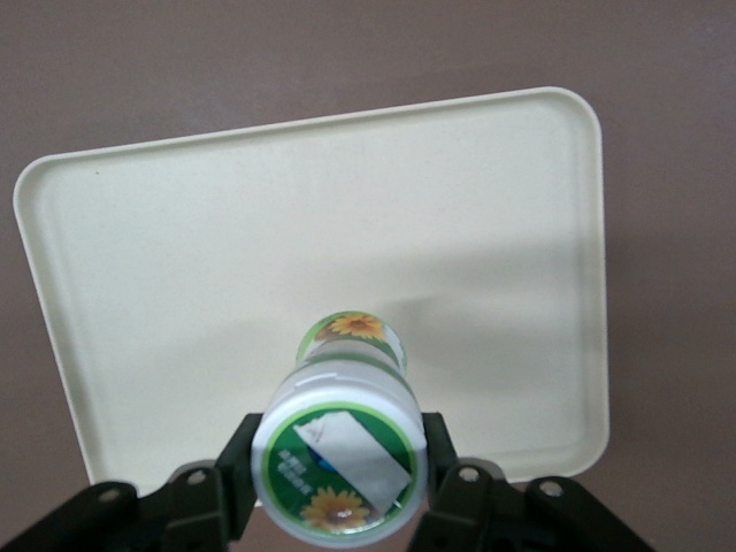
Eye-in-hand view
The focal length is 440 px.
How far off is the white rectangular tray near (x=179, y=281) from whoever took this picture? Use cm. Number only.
30.9

